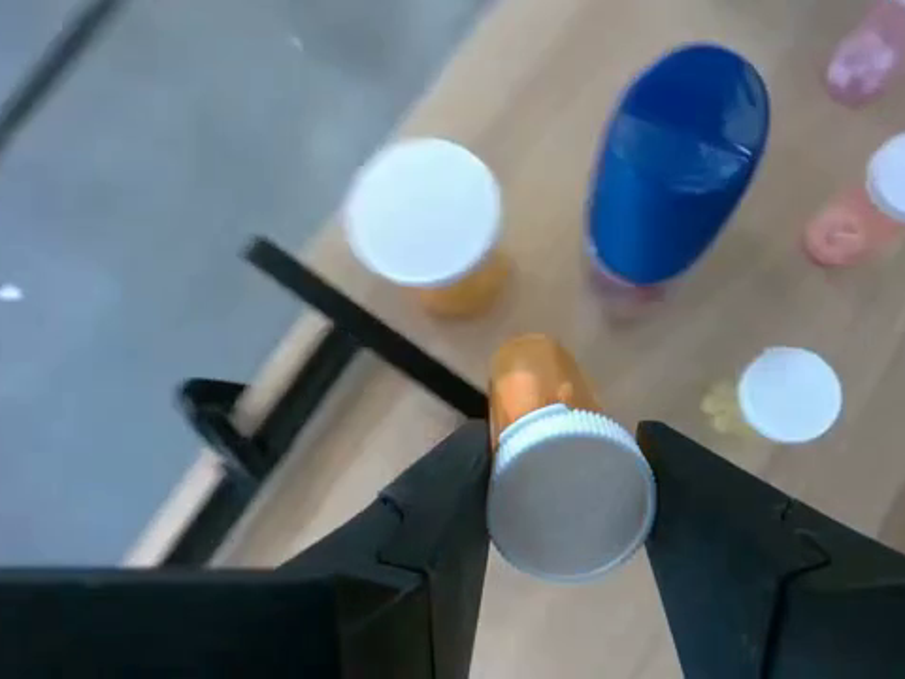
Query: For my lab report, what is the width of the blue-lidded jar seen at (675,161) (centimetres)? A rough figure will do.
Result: 4
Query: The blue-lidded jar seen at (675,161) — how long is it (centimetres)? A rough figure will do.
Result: 6
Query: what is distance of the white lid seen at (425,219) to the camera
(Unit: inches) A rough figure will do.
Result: 7
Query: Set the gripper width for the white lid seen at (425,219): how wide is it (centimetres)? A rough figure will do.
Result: 5
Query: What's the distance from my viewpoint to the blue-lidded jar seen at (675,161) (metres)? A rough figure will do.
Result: 0.15
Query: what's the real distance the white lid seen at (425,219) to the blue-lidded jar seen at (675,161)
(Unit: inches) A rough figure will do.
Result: 3
